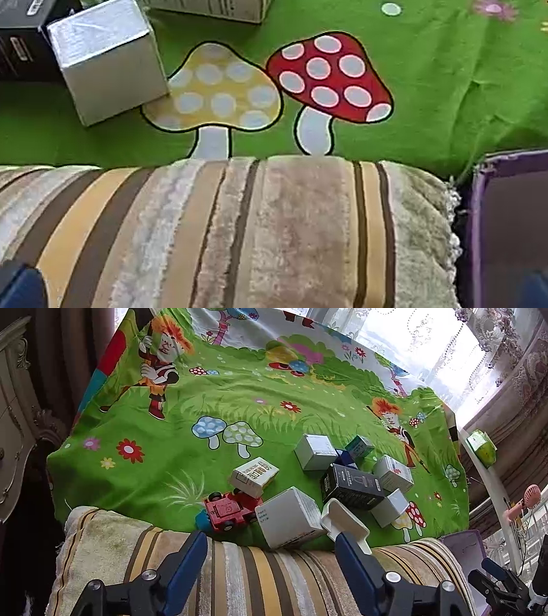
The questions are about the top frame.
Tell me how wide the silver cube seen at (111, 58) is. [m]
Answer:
0.043 metres.
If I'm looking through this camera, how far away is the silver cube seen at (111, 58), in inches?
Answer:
9.8 inches.
